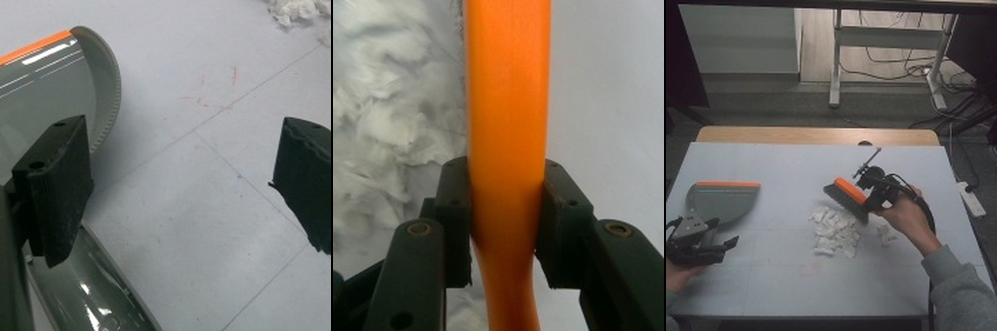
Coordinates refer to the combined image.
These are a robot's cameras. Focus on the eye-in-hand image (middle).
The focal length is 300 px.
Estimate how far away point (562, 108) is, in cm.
16.6
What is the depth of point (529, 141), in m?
0.08
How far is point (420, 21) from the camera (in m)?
0.16
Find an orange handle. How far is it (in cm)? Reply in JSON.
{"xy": [506, 138], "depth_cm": 8.3}
